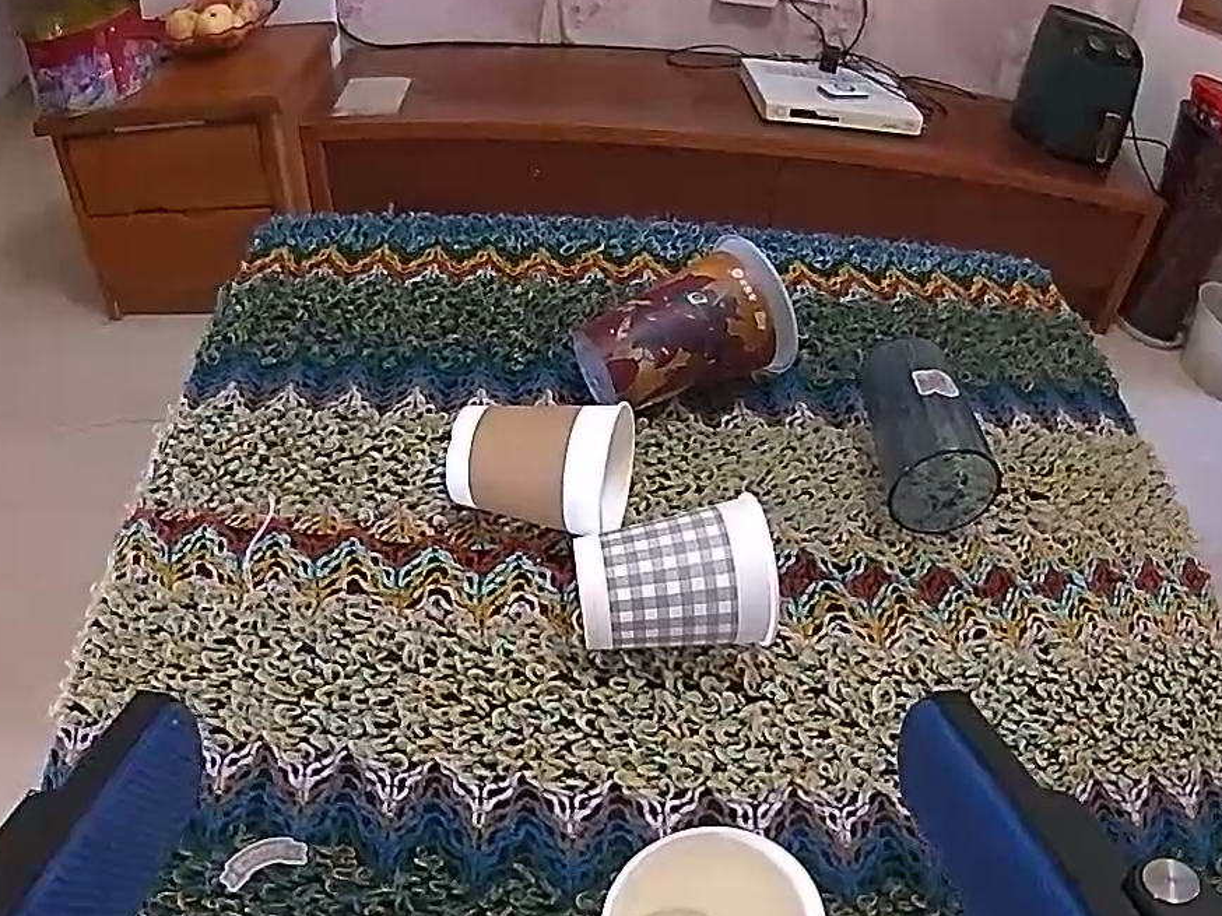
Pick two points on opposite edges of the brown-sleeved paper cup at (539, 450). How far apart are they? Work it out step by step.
True size ≈ 5.7 cm
Endpoints: (538, 523), (541, 405)
Size in the image = sqrt((541 - 538)^2 + (523 - 405)^2) = 118 px
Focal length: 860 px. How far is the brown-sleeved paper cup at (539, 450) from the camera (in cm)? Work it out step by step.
Distance = focal length * true size / size in the image = 860 * 5.7 / 118 = 41.5 cm
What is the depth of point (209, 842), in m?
0.332
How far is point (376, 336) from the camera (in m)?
0.558
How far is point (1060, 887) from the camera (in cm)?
6.6
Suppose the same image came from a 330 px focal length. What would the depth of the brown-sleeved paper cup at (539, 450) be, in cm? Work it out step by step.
Distance = focal length * true size / size in the image = 330 * 5.7 / 118 = 15.9 cm
